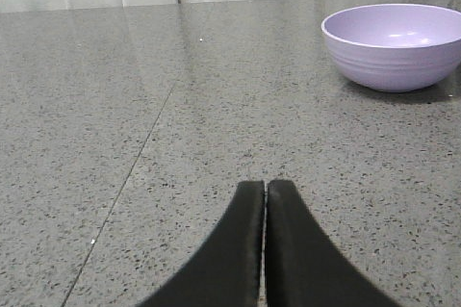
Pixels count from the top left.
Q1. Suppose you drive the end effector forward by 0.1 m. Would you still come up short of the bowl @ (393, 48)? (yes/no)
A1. yes

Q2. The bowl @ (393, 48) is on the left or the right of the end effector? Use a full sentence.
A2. With respect to the fingers, the bowl @ (393, 48) is located on the right.

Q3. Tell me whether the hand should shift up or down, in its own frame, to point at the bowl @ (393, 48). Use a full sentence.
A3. In the gripper's frame, pointing straight at the bowl @ (393, 48) requires the gripper to move down.

